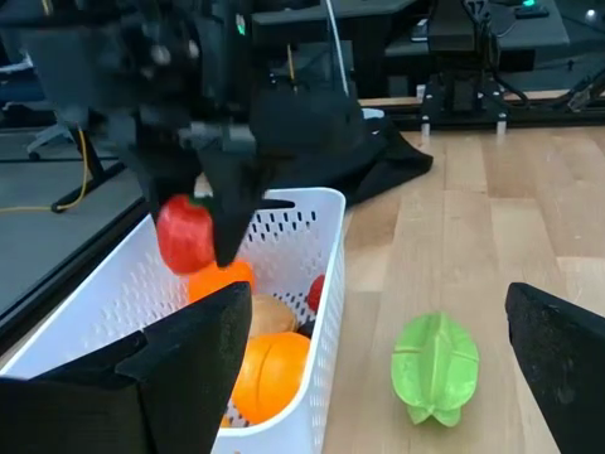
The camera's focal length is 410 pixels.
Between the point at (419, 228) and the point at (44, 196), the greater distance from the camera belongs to the point at (44, 196).
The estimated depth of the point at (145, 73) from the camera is 0.182 m.
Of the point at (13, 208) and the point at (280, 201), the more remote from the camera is the point at (13, 208).
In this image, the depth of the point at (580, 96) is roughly 0.522 m.
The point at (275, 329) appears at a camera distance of 0.266 m.
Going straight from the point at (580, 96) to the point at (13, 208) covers 3.074 m.
